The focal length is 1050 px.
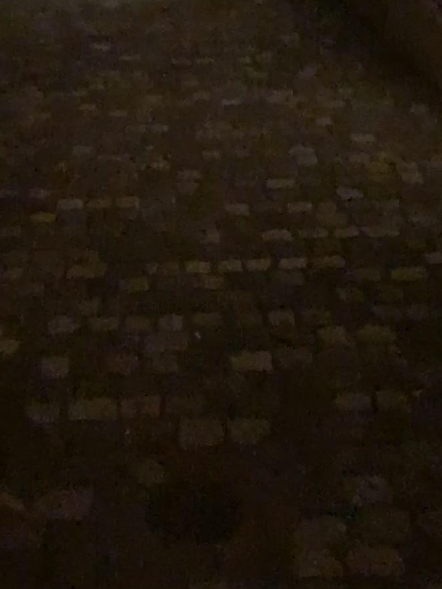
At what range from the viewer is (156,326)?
8.40 feet

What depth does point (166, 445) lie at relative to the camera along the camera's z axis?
6.92 feet

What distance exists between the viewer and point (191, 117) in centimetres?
406

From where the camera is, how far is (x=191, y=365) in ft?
7.83

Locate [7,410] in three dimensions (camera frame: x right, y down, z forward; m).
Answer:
(-0.46, 0.25, 2.23)

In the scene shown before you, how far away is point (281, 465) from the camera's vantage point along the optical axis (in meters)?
2.04

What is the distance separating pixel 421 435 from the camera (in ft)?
6.94

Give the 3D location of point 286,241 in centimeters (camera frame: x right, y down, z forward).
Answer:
(18, -15, 300)

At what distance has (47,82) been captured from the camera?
14.9 ft

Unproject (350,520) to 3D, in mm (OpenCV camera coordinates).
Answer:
(236, 408, 1886)

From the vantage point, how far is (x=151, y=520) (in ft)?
6.24

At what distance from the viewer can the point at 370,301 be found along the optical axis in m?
2.66
